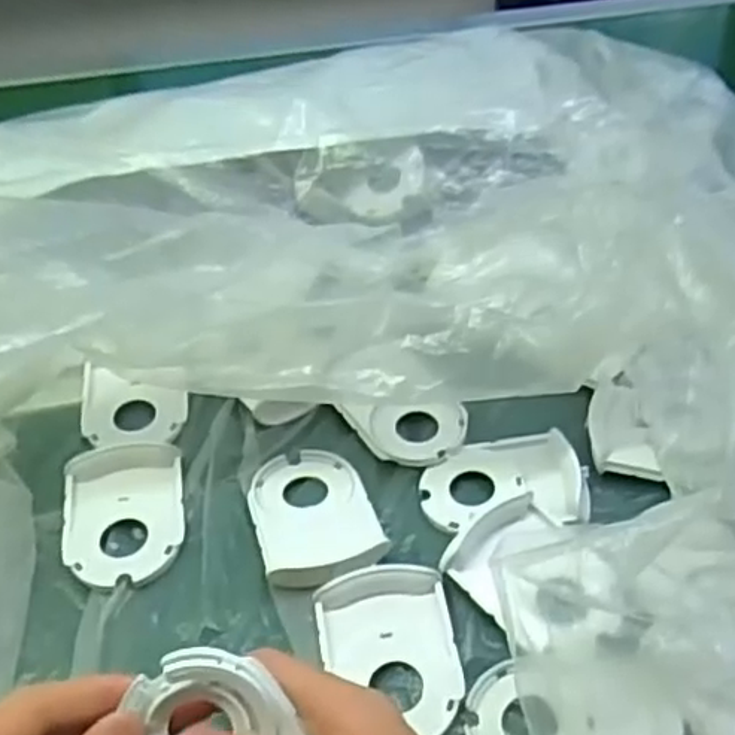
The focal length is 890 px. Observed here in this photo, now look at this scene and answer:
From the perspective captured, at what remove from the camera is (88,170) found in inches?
20.31

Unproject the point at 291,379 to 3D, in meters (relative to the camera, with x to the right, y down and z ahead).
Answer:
(-0.037, 0.006, 0.436)

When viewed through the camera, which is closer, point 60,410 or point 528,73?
point 60,410

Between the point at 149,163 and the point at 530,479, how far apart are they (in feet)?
0.93

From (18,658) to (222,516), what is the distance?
11.0cm

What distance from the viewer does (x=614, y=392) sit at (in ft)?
1.55

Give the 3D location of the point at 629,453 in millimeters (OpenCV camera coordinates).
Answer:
(134, 44, 447)

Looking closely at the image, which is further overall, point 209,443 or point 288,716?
point 209,443

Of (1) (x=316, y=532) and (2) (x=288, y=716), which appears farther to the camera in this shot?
(1) (x=316, y=532)

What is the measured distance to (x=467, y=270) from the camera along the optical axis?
1.695 ft

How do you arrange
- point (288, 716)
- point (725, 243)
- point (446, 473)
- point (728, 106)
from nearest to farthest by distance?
point (288, 716), point (725, 243), point (446, 473), point (728, 106)

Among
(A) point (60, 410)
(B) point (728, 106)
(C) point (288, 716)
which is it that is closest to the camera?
(C) point (288, 716)

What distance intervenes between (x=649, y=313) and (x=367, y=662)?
206 millimetres

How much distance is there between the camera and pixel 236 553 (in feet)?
1.41

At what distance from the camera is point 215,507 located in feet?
1.47

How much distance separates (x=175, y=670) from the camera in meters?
0.28

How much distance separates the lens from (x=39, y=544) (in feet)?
1.44

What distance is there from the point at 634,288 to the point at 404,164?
0.20 m

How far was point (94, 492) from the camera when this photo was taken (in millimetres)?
459

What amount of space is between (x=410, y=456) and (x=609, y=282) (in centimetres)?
13.5

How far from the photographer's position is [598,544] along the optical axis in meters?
0.31

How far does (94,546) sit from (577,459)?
0.24 meters

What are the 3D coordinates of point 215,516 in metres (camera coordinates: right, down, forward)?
(-0.076, 0.075, 0.445)
